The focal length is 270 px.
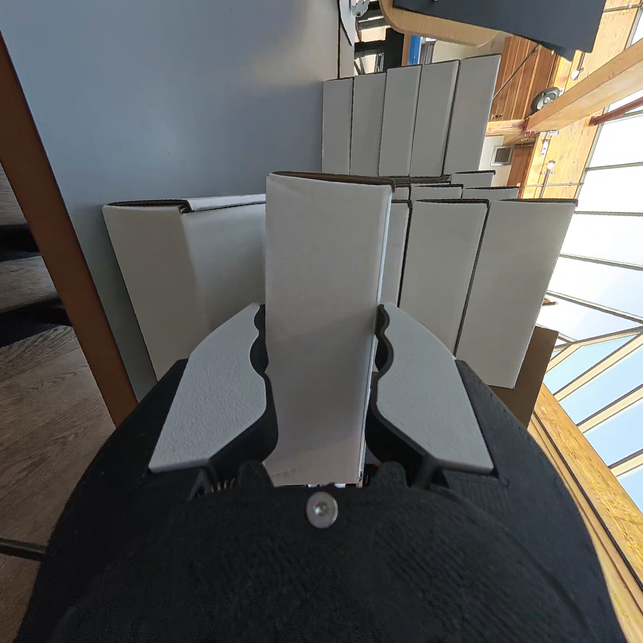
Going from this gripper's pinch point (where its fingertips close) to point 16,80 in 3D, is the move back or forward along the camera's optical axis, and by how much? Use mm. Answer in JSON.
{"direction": "back", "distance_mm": 35}

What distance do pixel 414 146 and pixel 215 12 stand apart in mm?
341

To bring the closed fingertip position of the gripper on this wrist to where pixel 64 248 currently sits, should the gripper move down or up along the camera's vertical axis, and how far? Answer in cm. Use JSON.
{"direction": "up", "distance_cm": 3.0}

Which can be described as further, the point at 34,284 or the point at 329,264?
the point at 34,284

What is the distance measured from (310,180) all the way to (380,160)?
17.11 inches

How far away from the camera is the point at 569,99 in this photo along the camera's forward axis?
367.1cm

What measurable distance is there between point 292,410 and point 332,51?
2.119 feet

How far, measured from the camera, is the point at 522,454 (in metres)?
0.063

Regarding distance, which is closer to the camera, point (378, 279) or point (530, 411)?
point (378, 279)

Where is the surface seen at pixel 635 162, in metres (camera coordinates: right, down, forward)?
(5.260, -2.670, 4.524)

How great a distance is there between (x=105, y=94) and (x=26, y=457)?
1009 millimetres

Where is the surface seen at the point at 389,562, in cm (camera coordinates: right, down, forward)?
(1.1, 3.9, 4.4)

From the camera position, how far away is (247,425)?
0.069 metres

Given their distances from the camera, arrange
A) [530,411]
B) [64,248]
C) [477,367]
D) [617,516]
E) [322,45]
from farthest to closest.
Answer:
[617,516] > [322,45] > [530,411] > [477,367] > [64,248]

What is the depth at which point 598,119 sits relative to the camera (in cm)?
445.5

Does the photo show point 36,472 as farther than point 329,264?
Yes

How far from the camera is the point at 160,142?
6.88 inches

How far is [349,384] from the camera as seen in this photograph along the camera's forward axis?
13.6 centimetres

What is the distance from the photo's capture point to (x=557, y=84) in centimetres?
447.3

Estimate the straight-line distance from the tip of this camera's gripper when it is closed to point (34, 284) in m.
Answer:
0.915

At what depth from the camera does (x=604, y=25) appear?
4314 mm

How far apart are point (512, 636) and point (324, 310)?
0.338ft

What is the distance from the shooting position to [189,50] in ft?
0.618

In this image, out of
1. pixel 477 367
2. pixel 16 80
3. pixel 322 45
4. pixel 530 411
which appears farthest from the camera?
pixel 322 45

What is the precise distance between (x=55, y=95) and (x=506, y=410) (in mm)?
217

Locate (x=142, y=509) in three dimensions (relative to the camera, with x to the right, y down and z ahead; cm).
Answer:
(-3.5, 3.7, 5.3)

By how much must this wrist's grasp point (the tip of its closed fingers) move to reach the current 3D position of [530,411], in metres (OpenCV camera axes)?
(0.293, 0.133, 0.233)
